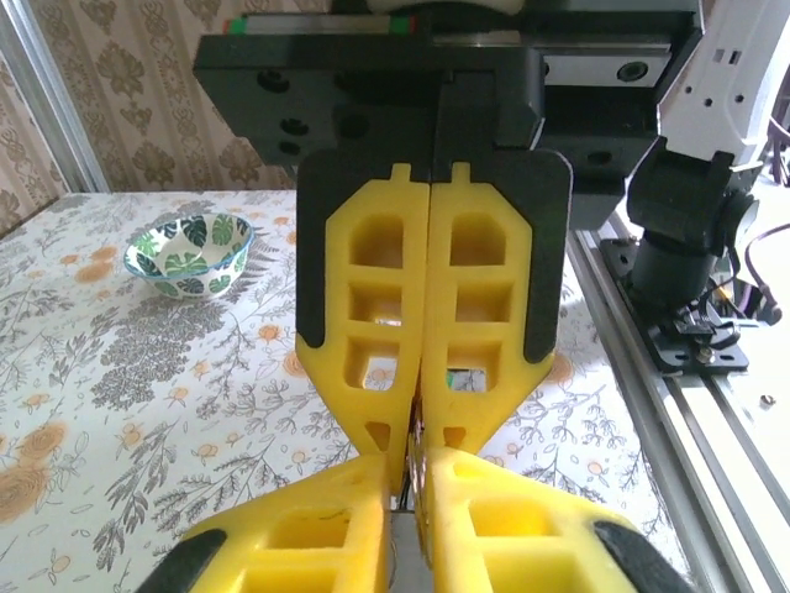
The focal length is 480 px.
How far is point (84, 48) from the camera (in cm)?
65.1
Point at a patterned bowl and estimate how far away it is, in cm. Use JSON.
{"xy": [193, 256], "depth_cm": 52.3}
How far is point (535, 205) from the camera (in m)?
0.091
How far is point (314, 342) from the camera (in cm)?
9.6
